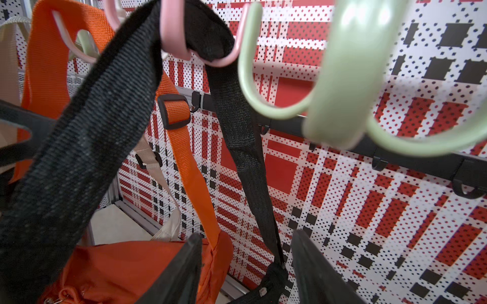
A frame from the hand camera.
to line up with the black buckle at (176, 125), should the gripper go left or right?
Left.
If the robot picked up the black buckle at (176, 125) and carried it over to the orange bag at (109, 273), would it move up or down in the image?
Down.
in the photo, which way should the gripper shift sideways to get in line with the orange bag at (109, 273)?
Left.
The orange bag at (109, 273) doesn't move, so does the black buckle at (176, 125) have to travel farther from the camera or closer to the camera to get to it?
Farther.
